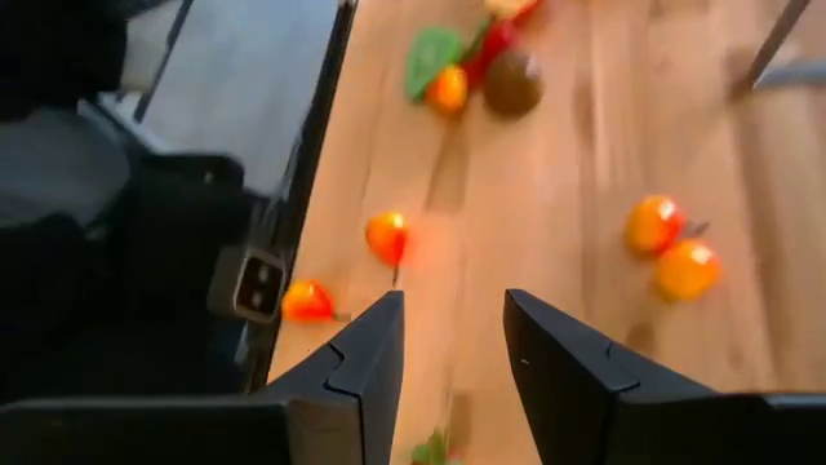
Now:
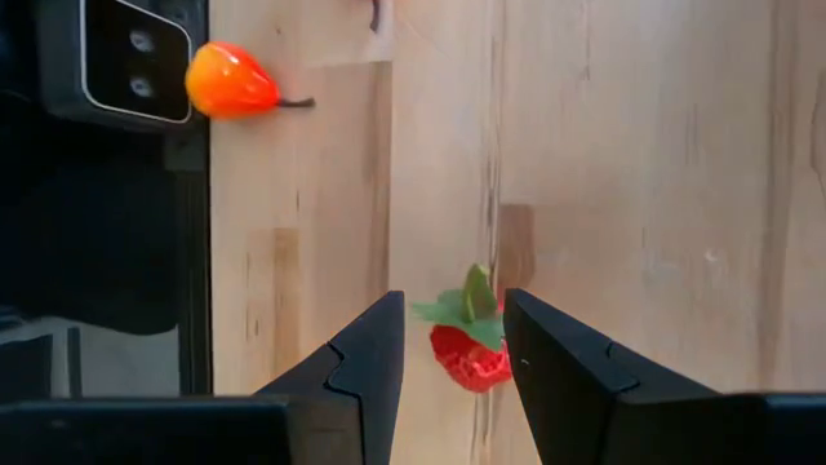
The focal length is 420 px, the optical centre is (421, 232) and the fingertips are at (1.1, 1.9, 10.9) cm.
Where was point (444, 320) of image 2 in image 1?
[417, 460]
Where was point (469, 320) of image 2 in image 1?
[429, 462]
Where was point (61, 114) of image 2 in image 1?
[213, 311]
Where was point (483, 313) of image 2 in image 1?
[438, 459]
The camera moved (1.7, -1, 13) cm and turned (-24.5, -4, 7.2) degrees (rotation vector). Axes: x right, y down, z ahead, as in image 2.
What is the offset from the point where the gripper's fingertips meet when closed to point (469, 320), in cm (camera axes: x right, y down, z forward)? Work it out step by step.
Match in image 1: (429, 462)
Lens distortion: small
Corrected for the turn = (429, 462) rotated by (24.5, 4, -7.2) degrees = (471, 260)
Parallax in y = 260 − 320 = -60 px
Pixels from centre = 260 − 232 = 28 px
Depth = (focal length × move down − pixels from centre × move ahead) / parallax = (420 × (-1) − 28 × 13) / (-60) = (-420 − 364) / (-60) = -784 / (-60) = 13.1 cm
Right of the camera = (x − centre x) × depth / focal length = (469 − 421) × 13.1 / 420 = 1.5 cm
Down from the camera = (y − centre y) × depth / focal length = (320 − 232) × 13.1 / 420 = 2.7 cm
From the fingertips = (right, down, depth) − fingertips = (1.5, 2.7, 13.1) − (1.1, 1.9, 10.9) = (0.4, 0.8, 2.2) cm
Between the fingers? no
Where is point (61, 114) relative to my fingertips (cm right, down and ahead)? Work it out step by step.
Match in image 1: (213, 311)
Lens distortion: small
Corrected for the turn = (213, 311) rotated by (24.5, 4, -7.2) degrees = (248, 153)
Parallax in x = 248 − 61 = 187 px
Pixels from centre = 248 − 421 = -173 px
Depth = (focal length × move right − pixels from centre × move ahead) / parallax = (420 × 1.7 − (-173) × 13) / 187 = (714 − (-2249)) / 187 = 2963 / 187 = 15.8 cm
Right of the camera ≈ -13.8 cm
Down from the camera ≈ -4.5 cm
From the fingertips = (right, down, depth) − fingertips = (-13.8, -4.5, 15.8) − (1.1, 1.9, 10.9) = (-14.9, -6.4, 4.9) cm
Between the fingers? no
